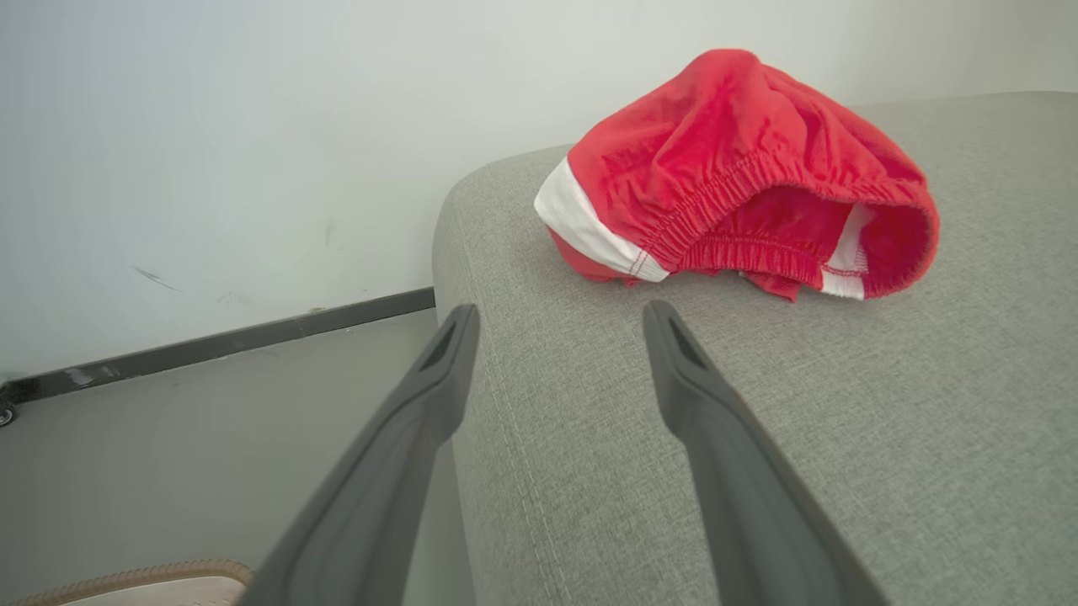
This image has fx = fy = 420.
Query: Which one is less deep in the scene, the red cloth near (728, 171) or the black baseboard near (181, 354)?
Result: Looks like the red cloth.
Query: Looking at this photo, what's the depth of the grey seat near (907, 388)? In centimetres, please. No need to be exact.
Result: Estimated at 18 centimetres.
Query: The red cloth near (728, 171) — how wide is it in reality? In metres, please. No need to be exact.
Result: I'd put it at 0.09 metres.
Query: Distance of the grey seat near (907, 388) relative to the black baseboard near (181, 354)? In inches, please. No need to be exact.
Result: Roughly 37 inches in a straight line.
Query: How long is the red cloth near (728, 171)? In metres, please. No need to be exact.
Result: 0.15 metres or so.
